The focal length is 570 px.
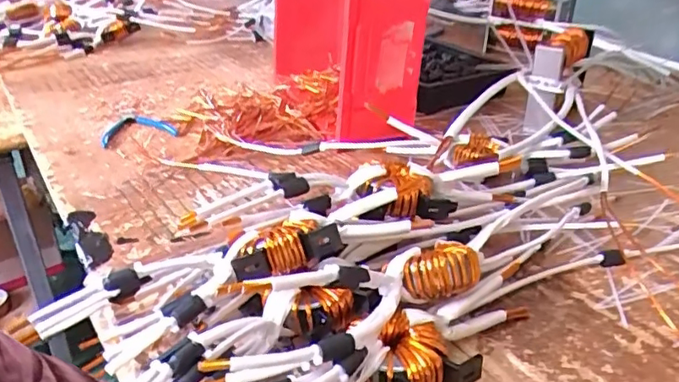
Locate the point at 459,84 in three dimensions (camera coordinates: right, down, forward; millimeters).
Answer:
(219, -195, 1035)

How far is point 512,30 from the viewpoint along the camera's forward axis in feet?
4.123

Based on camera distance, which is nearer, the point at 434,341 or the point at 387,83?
the point at 434,341

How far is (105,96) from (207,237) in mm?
563

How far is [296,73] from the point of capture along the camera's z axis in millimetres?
1112

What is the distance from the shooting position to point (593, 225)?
27.15 inches

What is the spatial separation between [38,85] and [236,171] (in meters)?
0.604

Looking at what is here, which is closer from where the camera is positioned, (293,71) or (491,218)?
(491,218)

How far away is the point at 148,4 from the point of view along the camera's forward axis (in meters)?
1.464

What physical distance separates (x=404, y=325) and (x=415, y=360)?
0.132ft

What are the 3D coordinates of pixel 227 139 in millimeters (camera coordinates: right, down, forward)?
(-177, -82, 897)

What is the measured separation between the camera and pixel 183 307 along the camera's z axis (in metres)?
0.523

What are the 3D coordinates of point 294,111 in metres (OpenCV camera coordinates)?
(-0.077, -0.134, 0.963)

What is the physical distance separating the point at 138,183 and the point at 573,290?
579mm

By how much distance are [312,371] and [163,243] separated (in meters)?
0.302

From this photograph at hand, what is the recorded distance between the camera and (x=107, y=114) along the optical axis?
1026 mm

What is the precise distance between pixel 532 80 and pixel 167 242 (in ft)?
2.112

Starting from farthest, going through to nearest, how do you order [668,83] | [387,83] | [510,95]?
[668,83] > [510,95] > [387,83]

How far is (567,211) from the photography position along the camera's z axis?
67.9cm

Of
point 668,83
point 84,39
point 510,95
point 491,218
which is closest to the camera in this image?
point 491,218

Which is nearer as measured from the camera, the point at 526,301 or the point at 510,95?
the point at 526,301

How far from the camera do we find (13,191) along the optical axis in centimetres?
113.2

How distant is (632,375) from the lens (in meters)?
0.513
